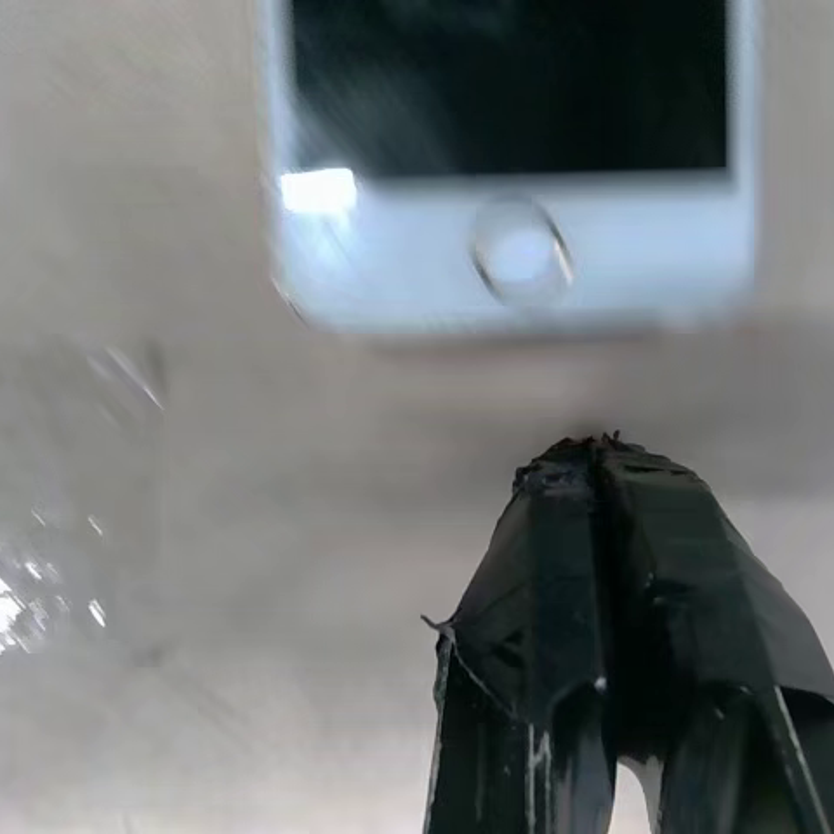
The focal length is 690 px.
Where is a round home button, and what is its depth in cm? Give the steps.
Location: (520, 252)
Edges: (486, 201), (550, 303)
Size in pixels = √((550 - 486)² + (303 - 201)²) = 120 px
Actual size ≈ 1.5 cm
Distance from the camera = focal length × actual size / size in pixels = 690 × 1.5 / 120 = 8.6 cm
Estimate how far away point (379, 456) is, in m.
0.100
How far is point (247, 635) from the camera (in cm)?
10.5
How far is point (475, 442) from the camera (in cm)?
10.0
